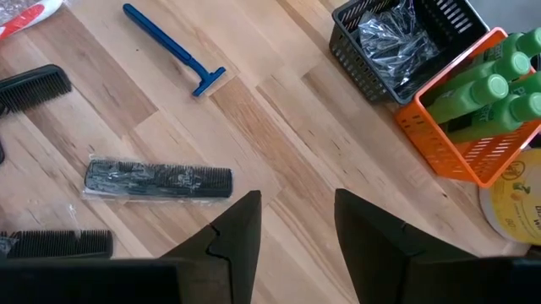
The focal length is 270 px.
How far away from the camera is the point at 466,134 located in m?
0.280

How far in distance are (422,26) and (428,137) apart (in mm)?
149

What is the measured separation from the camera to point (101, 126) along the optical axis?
246 millimetres

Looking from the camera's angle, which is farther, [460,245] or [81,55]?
[460,245]

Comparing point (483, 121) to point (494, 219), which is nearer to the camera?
point (483, 121)

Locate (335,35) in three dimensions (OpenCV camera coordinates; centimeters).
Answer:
(6.2, -12.1, 28.2)

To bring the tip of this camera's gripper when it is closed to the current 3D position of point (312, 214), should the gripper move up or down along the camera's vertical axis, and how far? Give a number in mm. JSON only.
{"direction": "down", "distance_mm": 44}

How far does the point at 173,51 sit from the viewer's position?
0.264m

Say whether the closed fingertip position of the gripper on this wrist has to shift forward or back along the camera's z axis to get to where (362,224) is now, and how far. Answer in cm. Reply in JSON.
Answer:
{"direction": "back", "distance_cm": 3.0}

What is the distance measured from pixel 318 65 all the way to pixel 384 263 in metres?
0.270

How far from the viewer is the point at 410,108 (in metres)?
0.267

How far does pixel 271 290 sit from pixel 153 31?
0.890ft

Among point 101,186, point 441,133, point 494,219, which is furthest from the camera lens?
point 494,219

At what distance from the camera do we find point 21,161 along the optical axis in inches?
8.91

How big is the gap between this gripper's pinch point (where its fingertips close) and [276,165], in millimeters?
167

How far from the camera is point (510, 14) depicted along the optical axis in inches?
15.61

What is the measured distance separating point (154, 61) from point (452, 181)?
0.354 meters

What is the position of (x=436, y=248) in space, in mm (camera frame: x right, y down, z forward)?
(36, 22, 61)

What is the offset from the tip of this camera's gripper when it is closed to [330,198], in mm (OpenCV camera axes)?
(46, 29, 173)

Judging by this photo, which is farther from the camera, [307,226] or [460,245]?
[460,245]

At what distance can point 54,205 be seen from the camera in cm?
22.6

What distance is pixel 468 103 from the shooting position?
241 mm

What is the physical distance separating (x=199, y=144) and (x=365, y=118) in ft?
0.599

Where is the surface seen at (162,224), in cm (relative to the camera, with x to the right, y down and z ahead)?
(-10.0, 6.4, 24.3)

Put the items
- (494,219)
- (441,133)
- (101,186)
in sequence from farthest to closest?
(494,219) → (441,133) → (101,186)

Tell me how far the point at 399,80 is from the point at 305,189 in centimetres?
16.3

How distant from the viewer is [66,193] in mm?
230
